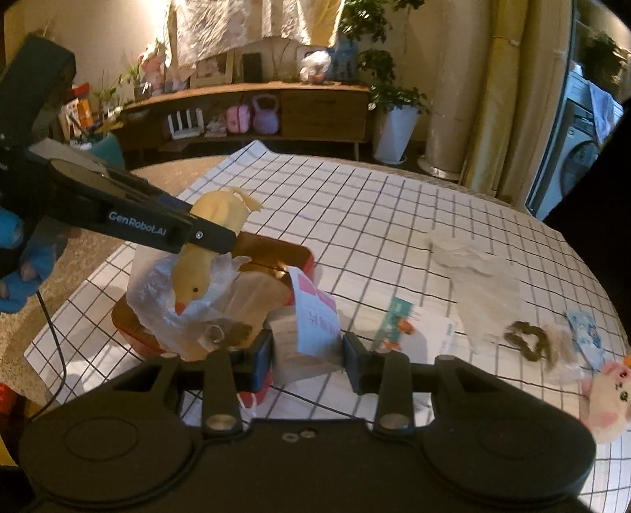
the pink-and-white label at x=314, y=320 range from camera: 0.133 meters.
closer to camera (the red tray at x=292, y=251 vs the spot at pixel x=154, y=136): The red tray at x=292, y=251.
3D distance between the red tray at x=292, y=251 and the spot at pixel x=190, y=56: 1.931 meters.
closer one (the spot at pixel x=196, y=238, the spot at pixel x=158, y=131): The spot at pixel x=196, y=238.
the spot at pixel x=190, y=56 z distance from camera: 1.449 meters.
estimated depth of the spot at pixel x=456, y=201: 0.545 meters.
